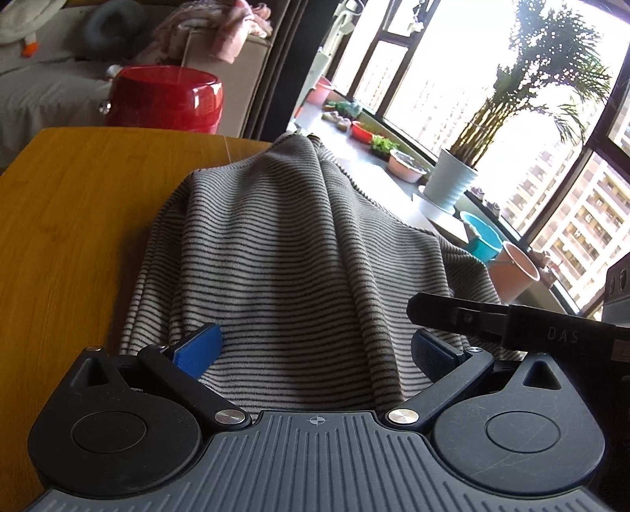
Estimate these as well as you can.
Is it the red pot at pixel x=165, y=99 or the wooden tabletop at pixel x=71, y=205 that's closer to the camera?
The wooden tabletop.
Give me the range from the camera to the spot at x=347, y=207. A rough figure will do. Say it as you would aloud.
Twenty-one centimetres.
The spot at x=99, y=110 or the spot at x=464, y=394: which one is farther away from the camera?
The spot at x=99, y=110.
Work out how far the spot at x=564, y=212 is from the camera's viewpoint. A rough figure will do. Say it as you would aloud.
One hundred thirty-eight centimetres.
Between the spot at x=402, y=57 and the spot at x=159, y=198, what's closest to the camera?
The spot at x=159, y=198.
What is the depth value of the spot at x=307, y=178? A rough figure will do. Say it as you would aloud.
Twenty-one centimetres.
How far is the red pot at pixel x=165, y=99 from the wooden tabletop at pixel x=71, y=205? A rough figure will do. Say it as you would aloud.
Thirty-four centimetres.
